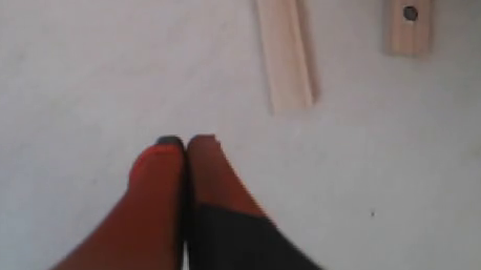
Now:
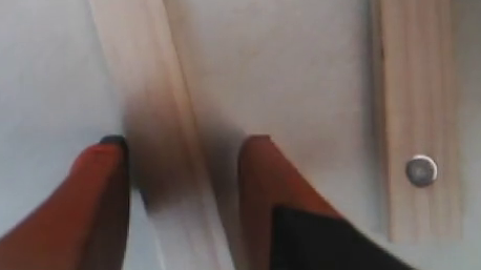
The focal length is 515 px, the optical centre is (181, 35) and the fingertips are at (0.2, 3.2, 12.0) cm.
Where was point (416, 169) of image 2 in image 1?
[408, 11]
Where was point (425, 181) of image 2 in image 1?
[413, 18]
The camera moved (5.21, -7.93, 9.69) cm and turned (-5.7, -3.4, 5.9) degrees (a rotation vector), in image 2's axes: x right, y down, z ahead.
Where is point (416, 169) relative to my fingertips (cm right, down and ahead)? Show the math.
Match in image 1: (408, 11)
Lens distortion: small
Corrected for the turn = (408, 11) rotated by (5.7, 3.4, -5.9) degrees = (442, -68)
Disparity in y = -68 - 169 = -237 px
Pixels from centre = -68 - 35 = -103 px
Depth = (focal length * move down - pixels from centre * move ahead) / disparity = (515 * (-7.93) - (-103) * 9.69) / (-237) = (-4083.95 - (-998.07)) / (-237) = -3085.88 / (-237) = 13.0 cm
Right of the camera ~ 5.8 cm
Down from the camera ~ 3.3 cm
From the fingertips = (right, down, depth) - fingertips = (5.8, 3.3, 13.0) - (0.2, 3.2, 12.0) = (5.6, 0.1, 1.0) cm
If I closed now, would that point be between the fingertips? no
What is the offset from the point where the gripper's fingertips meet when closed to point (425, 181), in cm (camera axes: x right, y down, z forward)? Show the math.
Match in image 1: (413, 18)
Lens distortion: small
Corrected for the turn = (413, 18) rotated by (5.7, 3.4, -5.9) degrees = (448, -61)
Disparity in y = -61 - 181 = -242 px
Pixels from centre = -61 - 35 = -96 px
Depth = (focal length * move down - pixels from centre * move ahead) / disparity = (515 * (-7.93) - (-96) * 9.69) / (-242) = (-4083.95 - (-930.24)) / (-242) = -3153.71 / (-242) = 13.0 cm
Right of the camera = (x - centre x) * depth / focal length = (425 - 181) * 13.0 / 515 = 6.2 cm
Down from the camera = (y - centre y) * depth / focal length = (181 - 35) * 13.0 / 515 = 3.7 cm
From the fingertips = (right, down, depth) - fingertips = (6.2, 3.7, 13.0) - (0.2, 3.2, 12.0) = (6.0, 0.5, 1.0) cm
If I closed now, would that point be between the fingertips? no
